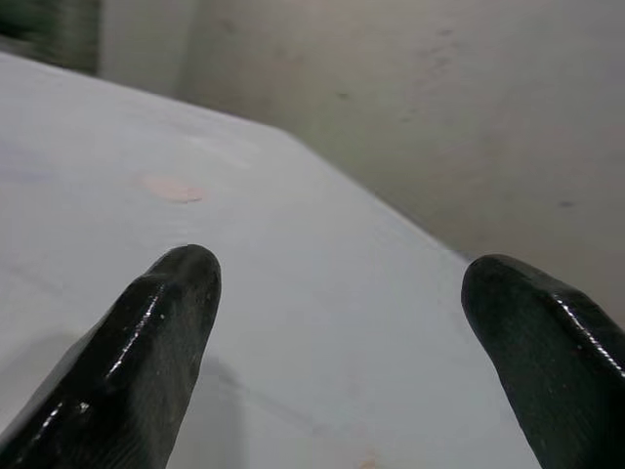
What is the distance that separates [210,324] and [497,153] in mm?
865

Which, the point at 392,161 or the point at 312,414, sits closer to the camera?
the point at 312,414

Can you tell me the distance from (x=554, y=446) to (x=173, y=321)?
0.235 feet

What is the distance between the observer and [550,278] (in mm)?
81

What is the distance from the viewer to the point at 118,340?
61 millimetres

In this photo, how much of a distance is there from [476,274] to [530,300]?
0.83 inches

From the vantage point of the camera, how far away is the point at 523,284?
0.08 metres

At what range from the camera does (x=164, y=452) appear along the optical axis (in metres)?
0.07

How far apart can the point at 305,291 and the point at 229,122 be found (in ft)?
1.75

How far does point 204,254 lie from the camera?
94 millimetres

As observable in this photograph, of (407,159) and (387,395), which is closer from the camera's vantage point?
(387,395)

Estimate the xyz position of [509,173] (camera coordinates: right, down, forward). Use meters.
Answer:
(0.398, -0.125, 0.830)

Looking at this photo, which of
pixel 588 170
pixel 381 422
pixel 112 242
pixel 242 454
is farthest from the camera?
pixel 588 170

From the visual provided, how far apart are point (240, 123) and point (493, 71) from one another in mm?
545

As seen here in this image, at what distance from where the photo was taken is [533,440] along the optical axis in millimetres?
76

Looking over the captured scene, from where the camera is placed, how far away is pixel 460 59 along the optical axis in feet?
2.85

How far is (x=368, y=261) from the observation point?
0.39 meters

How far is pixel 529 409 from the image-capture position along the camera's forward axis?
77 millimetres

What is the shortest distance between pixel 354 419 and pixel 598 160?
2.813 ft

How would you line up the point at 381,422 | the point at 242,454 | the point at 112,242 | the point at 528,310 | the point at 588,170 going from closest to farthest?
the point at 528,310
the point at 242,454
the point at 381,422
the point at 112,242
the point at 588,170

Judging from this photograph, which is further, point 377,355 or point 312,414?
point 377,355

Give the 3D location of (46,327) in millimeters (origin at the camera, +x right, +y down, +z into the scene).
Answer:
(-127, 44, 181)

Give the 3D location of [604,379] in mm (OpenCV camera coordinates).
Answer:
(44, 23, 61)
